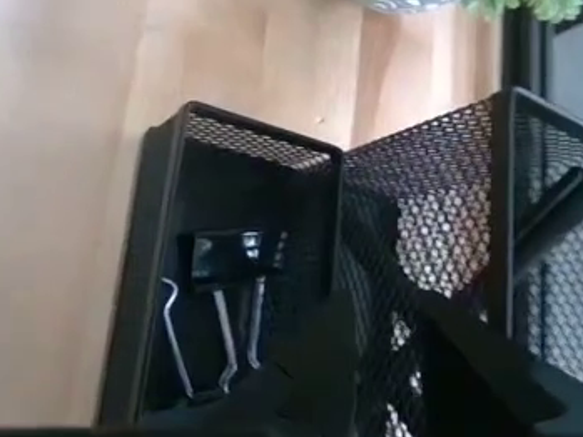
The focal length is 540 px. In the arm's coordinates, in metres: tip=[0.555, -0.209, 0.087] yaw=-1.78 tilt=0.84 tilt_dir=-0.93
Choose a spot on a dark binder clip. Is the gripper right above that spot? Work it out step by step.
Dark binder clip: at (223, 259)
Spot straight below the gripper: (228, 323)
Gap right in the picture ≈ -0.005 m
Gap up in the picture ≈ 0.018 m
Picture right, in the arm's axes = (cos(yaw), sin(yaw)) = (cos(-1.78), sin(-1.78)) = (-0.208, -0.978)
Picture up, in the arm's axes = (-sin(yaw), cos(yaw)) = (0.978, -0.208)
Move = gap right * picture right + gap up * picture up = -0.005 * (-0.208, -0.978) + 0.018 * (0.978, -0.208) = (0.019, 0.001) m
Goal = tip + move = (0.555, -0.209) + (0.019, 0.001) = (0.574, -0.208) m
Length of the move = sqrt(0.019^2 + 0.001^2) = 0.019 m
Lined up (within 0.02 m)? 0.019 < 0.02, so yes
